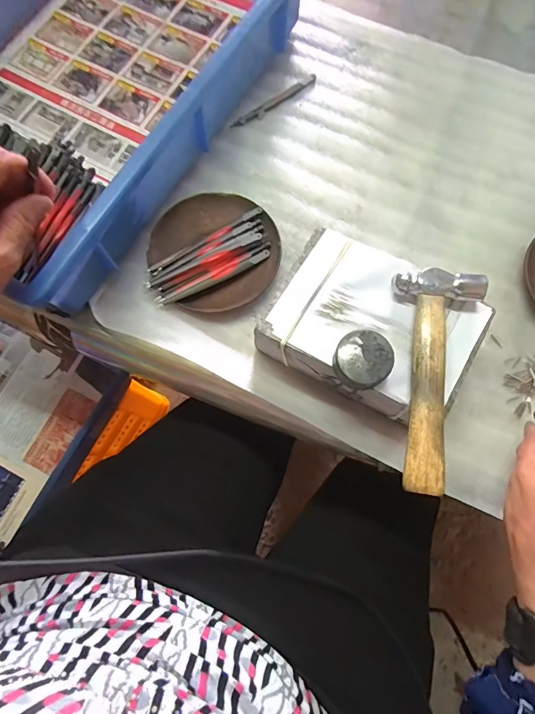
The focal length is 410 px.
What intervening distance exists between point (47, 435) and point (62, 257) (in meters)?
0.422

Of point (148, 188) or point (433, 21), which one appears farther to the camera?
point (433, 21)

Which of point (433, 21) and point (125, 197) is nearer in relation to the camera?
point (125, 197)

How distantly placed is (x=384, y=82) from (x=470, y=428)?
1.177ft

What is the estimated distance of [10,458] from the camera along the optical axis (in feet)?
2.009

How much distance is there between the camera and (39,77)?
0.428 m

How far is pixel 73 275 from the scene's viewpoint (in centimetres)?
31.2

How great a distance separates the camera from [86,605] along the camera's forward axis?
0.280m

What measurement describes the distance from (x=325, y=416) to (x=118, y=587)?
0.200 m

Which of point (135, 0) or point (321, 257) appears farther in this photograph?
point (135, 0)

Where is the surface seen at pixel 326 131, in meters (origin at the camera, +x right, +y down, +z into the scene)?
(0.059, -0.225, 0.407)

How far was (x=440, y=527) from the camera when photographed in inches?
32.34

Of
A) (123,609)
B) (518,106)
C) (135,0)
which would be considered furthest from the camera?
(135,0)

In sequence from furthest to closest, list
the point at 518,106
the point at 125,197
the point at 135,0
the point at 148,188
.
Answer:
the point at 135,0
the point at 518,106
the point at 148,188
the point at 125,197

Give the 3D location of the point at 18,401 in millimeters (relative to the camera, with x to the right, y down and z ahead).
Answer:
(-385, 69, 630)

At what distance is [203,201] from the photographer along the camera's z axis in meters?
0.375

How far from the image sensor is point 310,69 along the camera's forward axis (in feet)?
1.407

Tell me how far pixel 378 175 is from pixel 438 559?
74.2cm

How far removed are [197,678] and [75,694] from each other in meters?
0.074

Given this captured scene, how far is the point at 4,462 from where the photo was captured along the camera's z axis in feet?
2.002

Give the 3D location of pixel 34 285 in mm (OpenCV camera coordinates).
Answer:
(-164, -50, 286)

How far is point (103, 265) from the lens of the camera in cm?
35.1

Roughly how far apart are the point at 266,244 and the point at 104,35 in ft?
1.039
